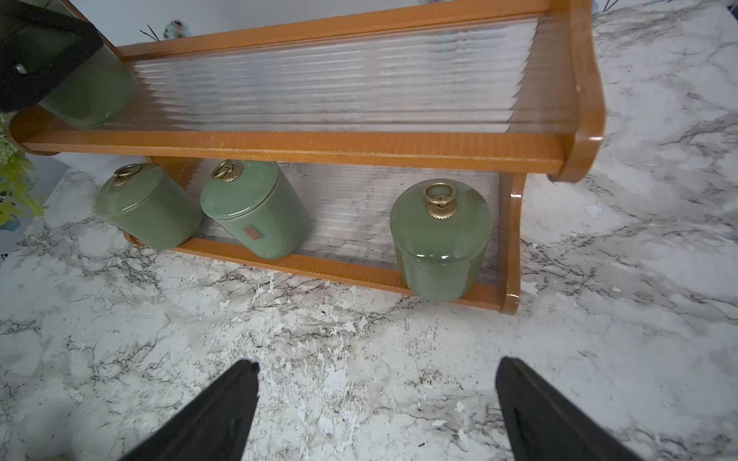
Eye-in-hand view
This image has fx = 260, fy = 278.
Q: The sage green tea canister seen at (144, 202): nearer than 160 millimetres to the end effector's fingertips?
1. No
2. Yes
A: 1
